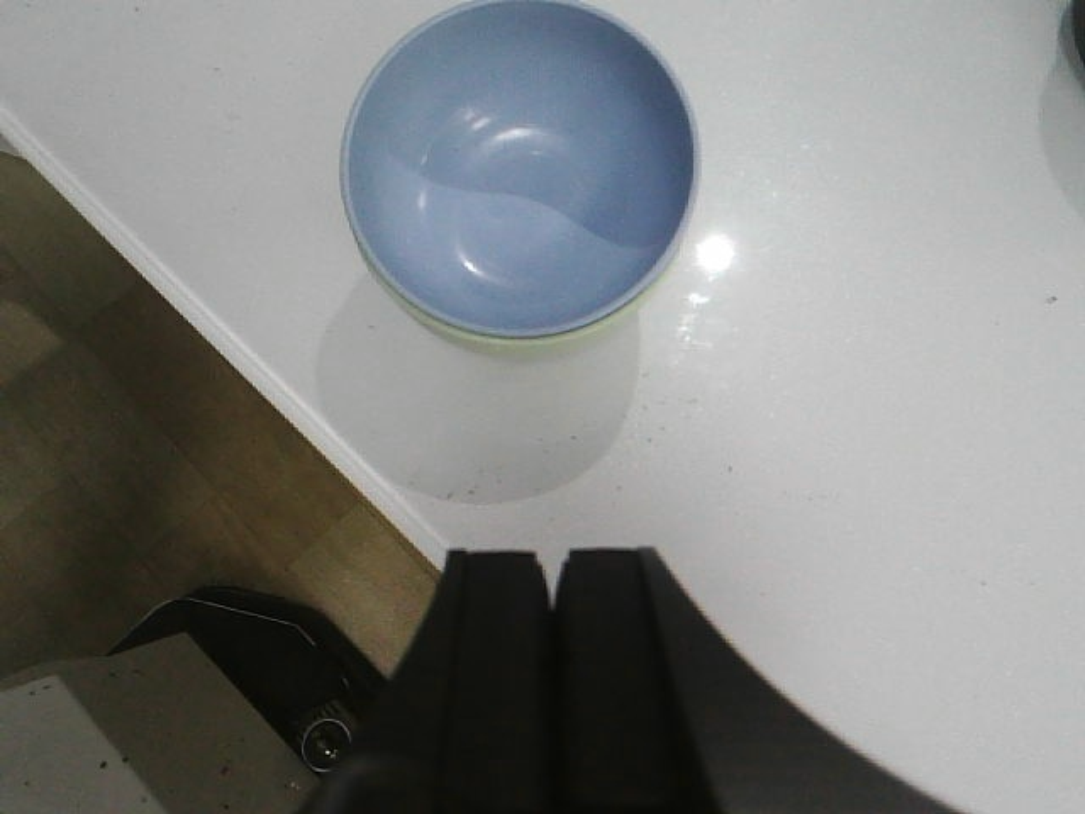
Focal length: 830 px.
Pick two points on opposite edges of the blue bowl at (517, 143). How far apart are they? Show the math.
Real size ≈ 13.4 cm
Opposite edges: (341, 168), (694, 168)
Size in pixels = 694 - 341 = 353 px
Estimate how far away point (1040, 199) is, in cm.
39.5
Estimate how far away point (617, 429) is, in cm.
35.4
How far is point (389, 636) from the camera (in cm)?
104.2
